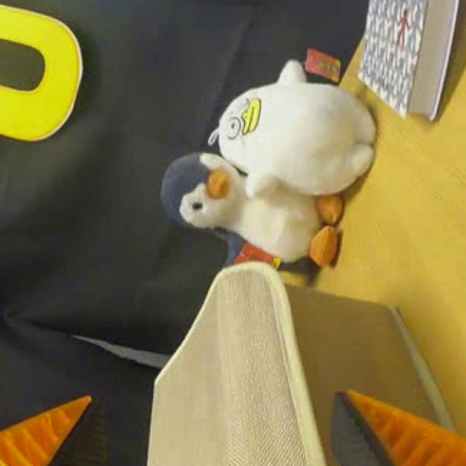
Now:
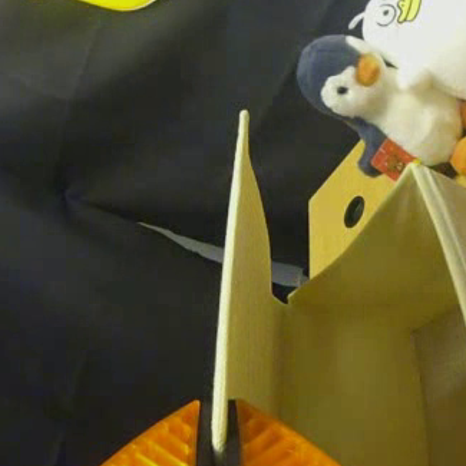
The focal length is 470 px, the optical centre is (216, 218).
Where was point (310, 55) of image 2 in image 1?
[170, 176]
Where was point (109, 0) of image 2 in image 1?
[19, 131]
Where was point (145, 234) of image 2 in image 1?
[82, 346]
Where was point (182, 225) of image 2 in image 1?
[115, 336]
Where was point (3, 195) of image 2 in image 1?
out of view
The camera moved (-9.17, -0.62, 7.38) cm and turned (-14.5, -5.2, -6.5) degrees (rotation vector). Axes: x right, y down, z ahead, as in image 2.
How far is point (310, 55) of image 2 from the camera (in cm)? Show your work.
Same point in image 1: (170, 176)
Lens distortion: too large to triangulate
Depth ~ 46.4 cm
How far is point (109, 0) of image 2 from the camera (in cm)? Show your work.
Same point in image 1: (19, 131)
Lens distortion: too large to triangulate
Depth ~ 76.2 cm
